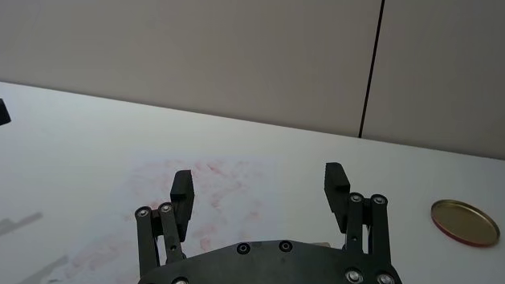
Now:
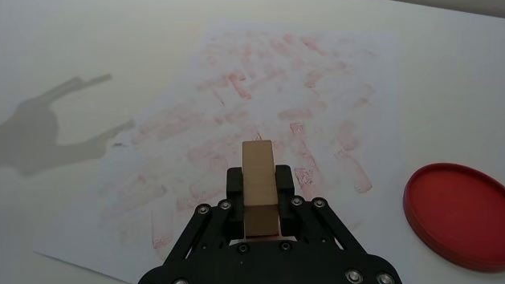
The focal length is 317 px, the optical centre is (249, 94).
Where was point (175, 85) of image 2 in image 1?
[104, 217]
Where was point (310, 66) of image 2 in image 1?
[215, 189]
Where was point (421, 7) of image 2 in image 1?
[295, 131]
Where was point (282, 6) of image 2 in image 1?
[192, 135]
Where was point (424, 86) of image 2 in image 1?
[296, 196]
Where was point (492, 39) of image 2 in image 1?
[340, 155]
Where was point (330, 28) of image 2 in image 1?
[230, 153]
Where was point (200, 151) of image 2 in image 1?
[128, 274]
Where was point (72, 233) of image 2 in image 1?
out of view
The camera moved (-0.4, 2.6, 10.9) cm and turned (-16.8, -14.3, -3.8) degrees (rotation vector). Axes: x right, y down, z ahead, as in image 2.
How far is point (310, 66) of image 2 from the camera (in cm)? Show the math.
In image 1: (215, 189)
Lens distortion: small
With the camera's turn undone = (215, 189) rotated by (16.8, 14.3, 3.8) degrees = (292, 93)
Shift in y = 93 − 66 = 27 px
Pixels from centre = 93 − 94 = -1 px
Depth = (focal length × move down − pixels from centre × move ahead) ÷ shift = (317 × 2.6 − (-1) × 10.9) ÷ 27 = (824.2 − (-10.9)) ÷ 27 = 835.1 ÷ 27 = 30.9 cm
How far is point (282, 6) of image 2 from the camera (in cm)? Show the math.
In image 1: (192, 135)
Lens distortion: small
With the camera's turn undone = (192, 135) rotated by (16.8, 14.3, 3.8) degrees = (273, 40)
Shift in y = 40 − 6 = 34 px
Pixels from centre = 40 − 94 = -54 px
Depth = (focal length × move down − pixels from centre × move ahead) ÷ shift = (317 × 2.6 − (-54) × 10.9) ÷ 34 = (824.2 − (-588.6)) ÷ 34 = 1412.8 ÷ 34 = 41.6 cm
